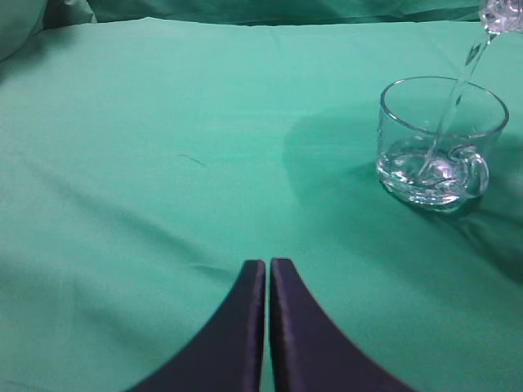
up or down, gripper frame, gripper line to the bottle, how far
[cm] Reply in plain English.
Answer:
Aligning the fingers with the bottle, as seen in the wrist camera, takes a vertical move of 8 cm up.
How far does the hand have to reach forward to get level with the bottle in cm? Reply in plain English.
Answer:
Ignoring sideways offset, the bottle is ahead of the fingertips along the tool axis by 16 cm.
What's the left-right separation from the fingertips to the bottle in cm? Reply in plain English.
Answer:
The left/right gap between the gripper fingers and the bottle measures 14 cm to the right.
